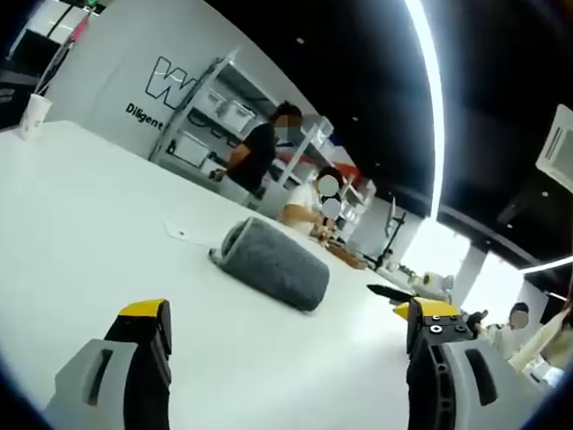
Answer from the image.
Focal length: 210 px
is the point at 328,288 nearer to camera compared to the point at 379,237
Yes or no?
yes
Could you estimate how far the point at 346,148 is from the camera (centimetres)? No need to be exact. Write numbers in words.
four hundred forty-one centimetres
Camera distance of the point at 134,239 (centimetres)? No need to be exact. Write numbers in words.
twenty-two centimetres
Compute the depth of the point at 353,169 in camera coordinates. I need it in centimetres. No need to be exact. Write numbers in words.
four hundred eighty-eight centimetres
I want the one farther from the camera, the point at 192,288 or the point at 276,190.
the point at 276,190
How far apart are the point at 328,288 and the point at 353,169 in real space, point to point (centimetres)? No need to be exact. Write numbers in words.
four hundred eighty centimetres
